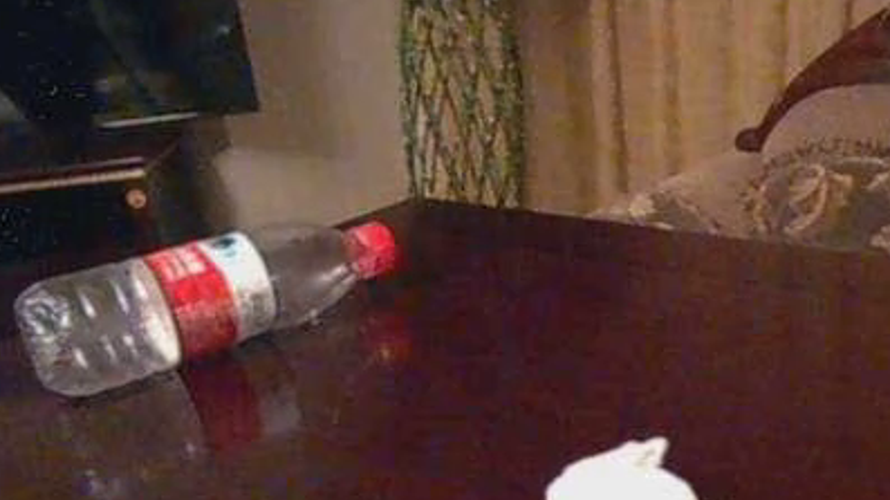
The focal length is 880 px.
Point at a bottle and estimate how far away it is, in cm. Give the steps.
Location: (113, 323)
Opposite edges: (28, 350), (391, 236)
Size in the image = √((391 − 28)² + (350 − 236)²) = 380 px
Actual size ≈ 20.8 cm
Depth = focal length × actual size / size in the image = 880 × 20.8 / 380 = 48.2 cm
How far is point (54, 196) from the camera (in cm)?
198.4
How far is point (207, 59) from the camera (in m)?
2.164
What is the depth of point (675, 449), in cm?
36.5
